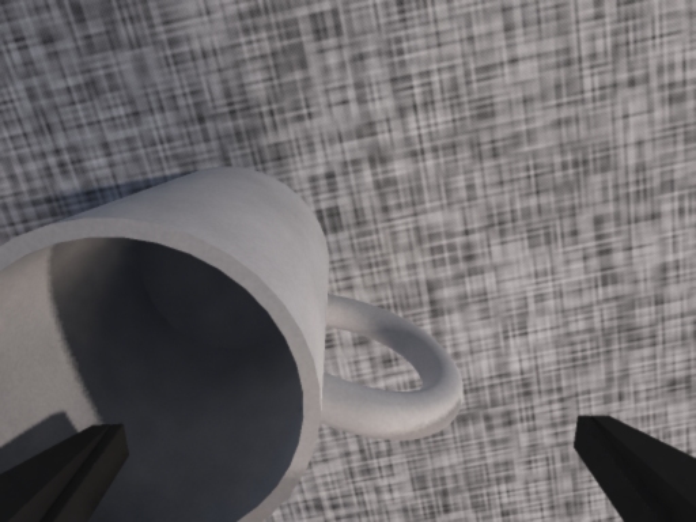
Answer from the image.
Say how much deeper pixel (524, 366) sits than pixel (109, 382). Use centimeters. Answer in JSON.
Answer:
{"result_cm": 5.4}
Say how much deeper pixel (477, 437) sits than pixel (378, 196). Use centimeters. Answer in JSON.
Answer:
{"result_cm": 2.7}
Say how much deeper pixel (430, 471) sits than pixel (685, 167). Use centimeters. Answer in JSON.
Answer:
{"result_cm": 3.1}
